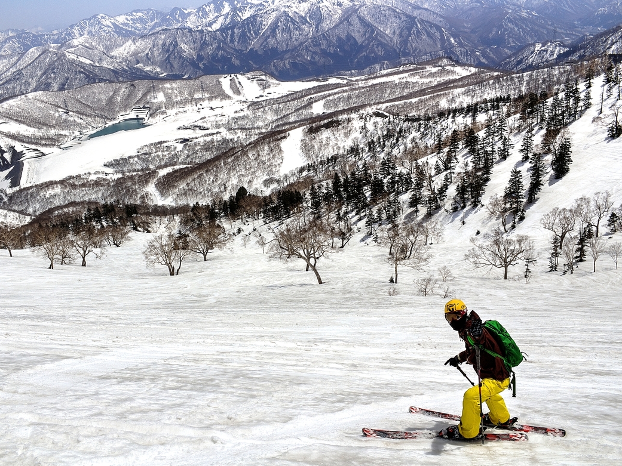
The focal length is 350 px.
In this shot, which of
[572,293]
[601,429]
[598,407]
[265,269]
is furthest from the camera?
[265,269]

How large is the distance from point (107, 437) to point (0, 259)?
5454 centimetres

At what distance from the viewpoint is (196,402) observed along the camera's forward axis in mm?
7744

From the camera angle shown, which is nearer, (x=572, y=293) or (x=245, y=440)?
(x=245, y=440)

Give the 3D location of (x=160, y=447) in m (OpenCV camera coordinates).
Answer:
(-2.55, 3.64, 5.85)

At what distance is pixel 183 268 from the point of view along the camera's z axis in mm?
53694

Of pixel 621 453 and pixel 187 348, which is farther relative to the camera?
pixel 187 348

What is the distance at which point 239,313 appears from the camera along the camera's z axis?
21804mm

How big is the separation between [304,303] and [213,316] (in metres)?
7.47

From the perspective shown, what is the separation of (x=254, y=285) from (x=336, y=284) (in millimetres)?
8590

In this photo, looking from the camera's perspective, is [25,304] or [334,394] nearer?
[334,394]

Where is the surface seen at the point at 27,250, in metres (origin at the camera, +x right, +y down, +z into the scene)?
(-52.49, 3.28, 62.79)

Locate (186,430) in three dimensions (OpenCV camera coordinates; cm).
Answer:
(-232, 369, 646)

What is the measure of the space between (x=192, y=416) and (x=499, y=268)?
164ft

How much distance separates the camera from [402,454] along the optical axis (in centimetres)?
594

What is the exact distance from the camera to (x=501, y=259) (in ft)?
138

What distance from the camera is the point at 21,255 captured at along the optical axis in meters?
55.1

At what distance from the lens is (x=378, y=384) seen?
9.95m

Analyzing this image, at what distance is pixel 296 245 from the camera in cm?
3871

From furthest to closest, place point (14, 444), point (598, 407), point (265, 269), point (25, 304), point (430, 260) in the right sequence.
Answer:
point (430, 260) > point (265, 269) > point (25, 304) > point (598, 407) > point (14, 444)

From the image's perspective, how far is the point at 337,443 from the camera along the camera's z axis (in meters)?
6.32

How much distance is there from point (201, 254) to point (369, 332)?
5736 cm

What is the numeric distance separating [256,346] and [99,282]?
2774 cm
